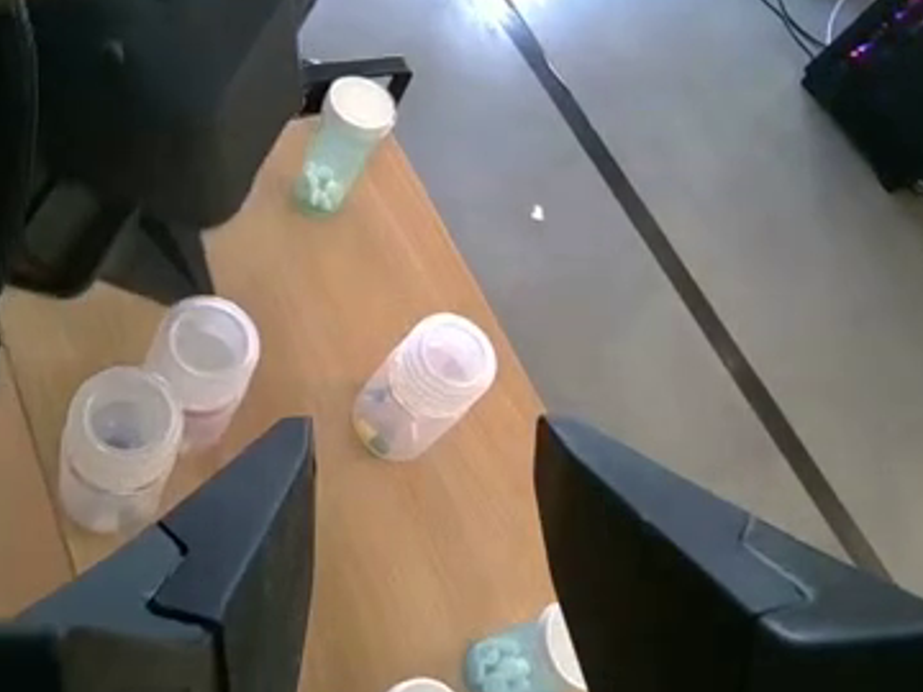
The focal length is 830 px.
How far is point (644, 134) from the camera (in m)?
2.17
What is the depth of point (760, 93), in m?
2.45
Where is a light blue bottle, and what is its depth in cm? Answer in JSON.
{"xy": [524, 667], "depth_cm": 25.3}
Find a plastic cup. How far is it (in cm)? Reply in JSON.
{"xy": [203, 347], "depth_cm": 26.3}
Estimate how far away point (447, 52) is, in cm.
208.2
